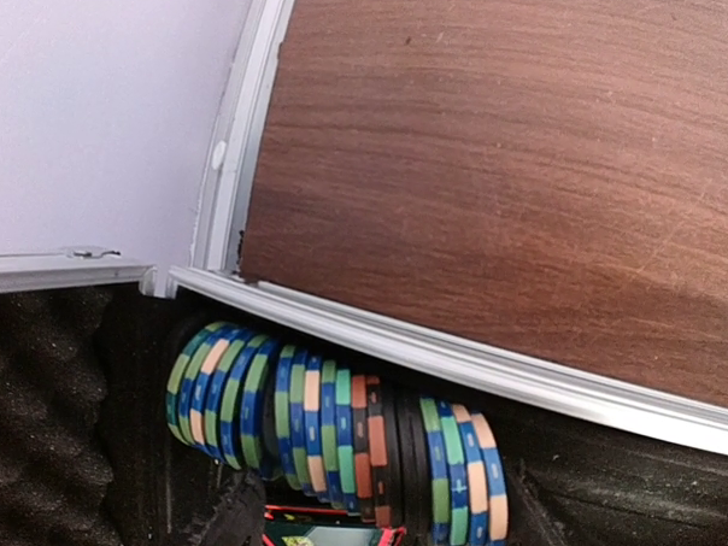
From where the camera sits, does the point at <435, 9> lie nearer than the point at <39, 295>? Return a boolean. False
How far from the camera would you say the point at <665, 219> is? Spell it out. Nine centimetres
Tell me the distance from the viewpoint to the point at <311, 335>. Spell it out. Ten centimetres
